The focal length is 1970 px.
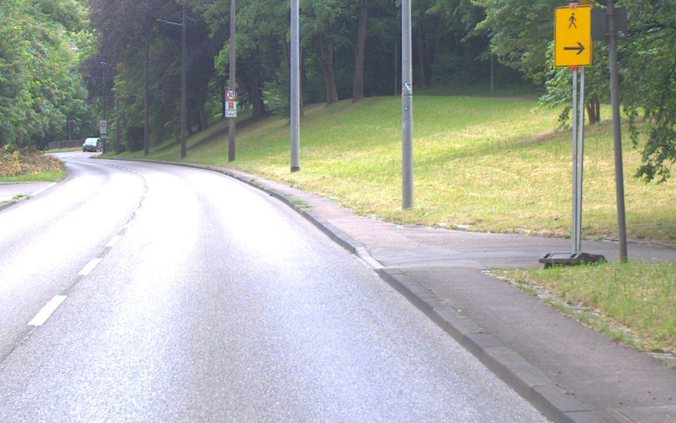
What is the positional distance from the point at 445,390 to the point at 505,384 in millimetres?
396

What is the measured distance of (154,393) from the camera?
39.1ft

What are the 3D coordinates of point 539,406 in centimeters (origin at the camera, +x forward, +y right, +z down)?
(1136, 115, 111)

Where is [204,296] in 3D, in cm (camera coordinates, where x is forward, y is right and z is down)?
(1930, -131, 83)

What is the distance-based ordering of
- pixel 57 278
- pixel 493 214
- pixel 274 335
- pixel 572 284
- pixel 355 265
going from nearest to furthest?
pixel 274 335 → pixel 572 284 → pixel 57 278 → pixel 355 265 → pixel 493 214

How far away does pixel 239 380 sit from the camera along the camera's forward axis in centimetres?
1267

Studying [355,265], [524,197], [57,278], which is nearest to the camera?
[57,278]

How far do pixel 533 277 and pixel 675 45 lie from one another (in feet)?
30.5

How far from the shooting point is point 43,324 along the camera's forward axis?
16435 millimetres

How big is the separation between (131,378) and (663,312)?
4.45 meters

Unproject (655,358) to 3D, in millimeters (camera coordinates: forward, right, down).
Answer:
(12818, 2047, 942)

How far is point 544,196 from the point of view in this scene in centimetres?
3622

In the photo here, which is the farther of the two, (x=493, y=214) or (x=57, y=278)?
(x=493, y=214)

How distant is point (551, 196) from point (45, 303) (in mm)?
17917

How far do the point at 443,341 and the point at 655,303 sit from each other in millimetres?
1779

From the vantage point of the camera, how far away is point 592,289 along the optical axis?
17.5 meters

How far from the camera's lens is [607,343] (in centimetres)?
1381

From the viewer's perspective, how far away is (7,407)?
11.3 metres

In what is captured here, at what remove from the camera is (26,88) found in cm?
7408

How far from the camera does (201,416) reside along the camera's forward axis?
437 inches

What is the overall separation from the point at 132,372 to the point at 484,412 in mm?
3065

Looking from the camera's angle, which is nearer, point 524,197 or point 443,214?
point 443,214

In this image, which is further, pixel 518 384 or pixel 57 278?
pixel 57 278
